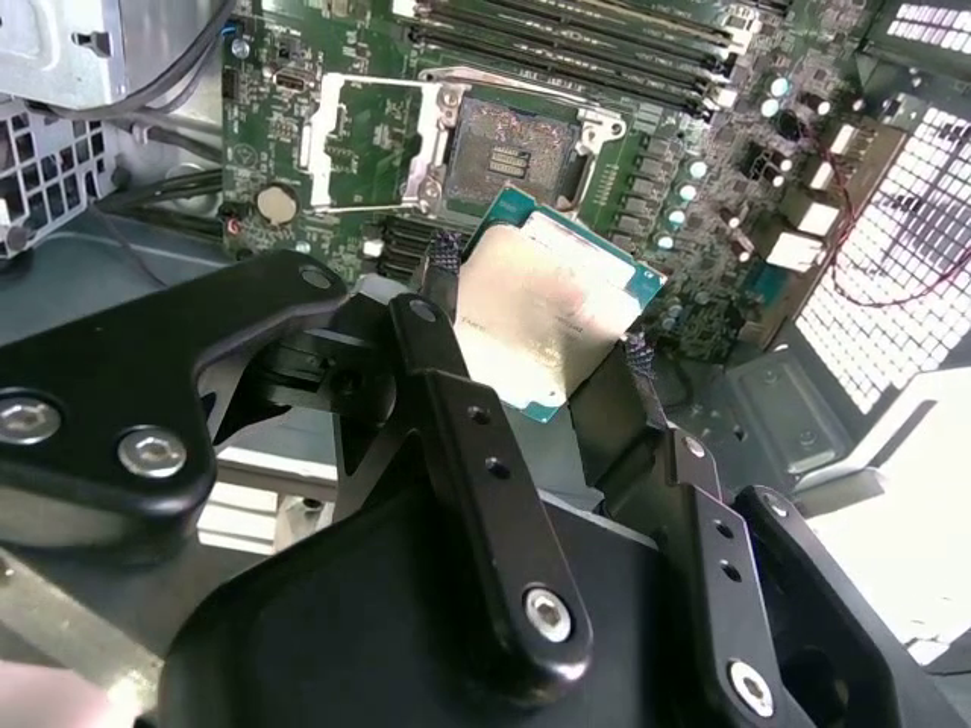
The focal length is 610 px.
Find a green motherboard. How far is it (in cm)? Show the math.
Pixel: (383, 117)
Edge pixels: (225, 181), (792, 181)
Span in the image = 792 - 225 = 567 px
Physical span ~ 29.2 cm
Depth = focal length * physical span / span in the image = 610 * 29.2 / 567 = 31.4 cm
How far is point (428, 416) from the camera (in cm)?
8.5
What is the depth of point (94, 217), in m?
0.32
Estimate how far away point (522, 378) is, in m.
0.15
